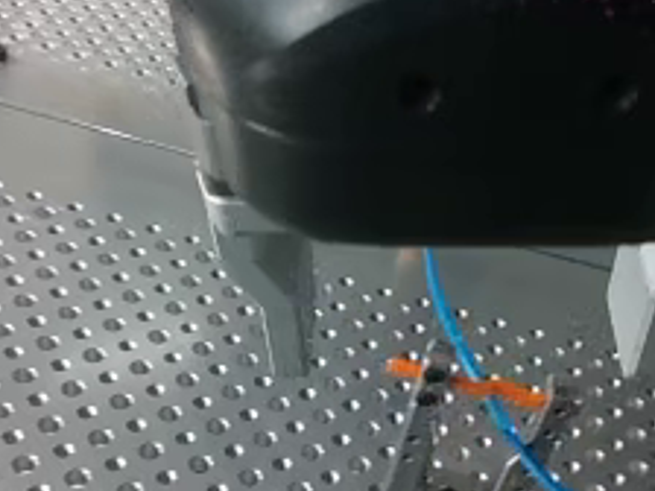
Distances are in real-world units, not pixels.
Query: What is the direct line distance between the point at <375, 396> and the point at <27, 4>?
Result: 37.7 centimeters or so.
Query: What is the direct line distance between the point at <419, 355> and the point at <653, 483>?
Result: 11.9 centimeters or so.
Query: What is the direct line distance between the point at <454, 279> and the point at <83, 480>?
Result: 21.2 centimeters or so.
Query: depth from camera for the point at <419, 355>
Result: About 41.2 centimeters.
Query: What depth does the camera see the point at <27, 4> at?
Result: The camera is 61.0 centimeters from the point at <27, 4>.
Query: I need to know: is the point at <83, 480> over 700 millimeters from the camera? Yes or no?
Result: no
